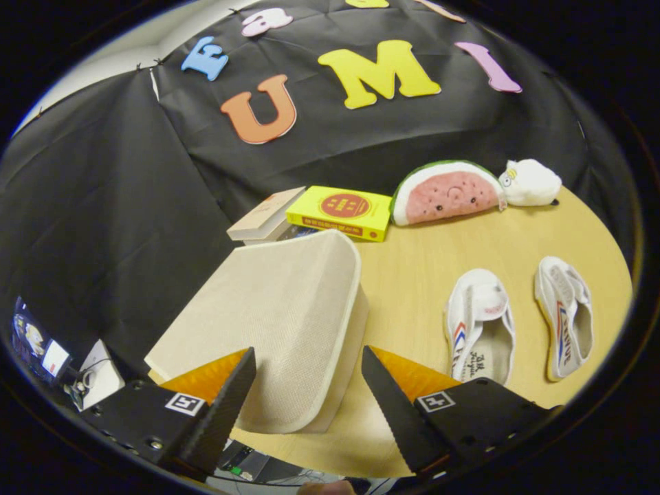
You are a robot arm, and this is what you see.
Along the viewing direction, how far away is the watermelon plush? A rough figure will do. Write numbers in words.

forty-six centimetres

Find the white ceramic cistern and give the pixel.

not in frame

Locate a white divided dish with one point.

not visible

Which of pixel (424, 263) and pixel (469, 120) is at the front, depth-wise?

pixel (424, 263)

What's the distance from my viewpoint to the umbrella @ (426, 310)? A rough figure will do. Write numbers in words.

umbrella not visible

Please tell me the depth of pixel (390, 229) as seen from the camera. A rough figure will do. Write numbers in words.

fifty-six centimetres

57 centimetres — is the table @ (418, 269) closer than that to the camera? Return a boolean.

true

